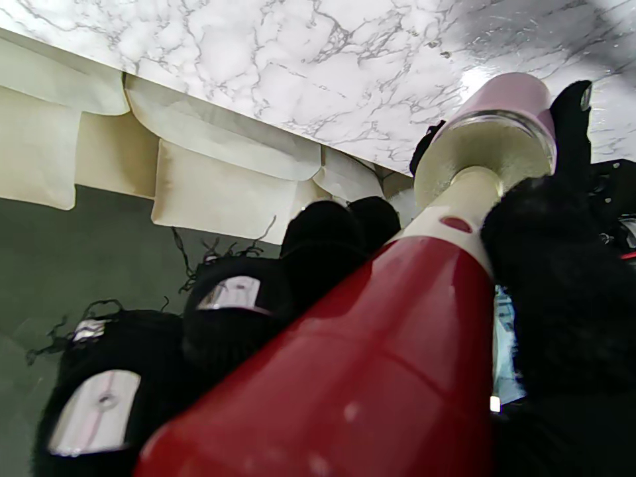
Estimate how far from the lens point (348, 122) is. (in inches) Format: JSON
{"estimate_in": 22.5}

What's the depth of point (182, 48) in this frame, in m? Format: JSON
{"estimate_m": 0.394}

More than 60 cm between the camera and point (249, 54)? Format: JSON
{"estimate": false}

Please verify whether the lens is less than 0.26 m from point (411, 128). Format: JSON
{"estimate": false}

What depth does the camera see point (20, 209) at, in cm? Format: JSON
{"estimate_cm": 45.7}

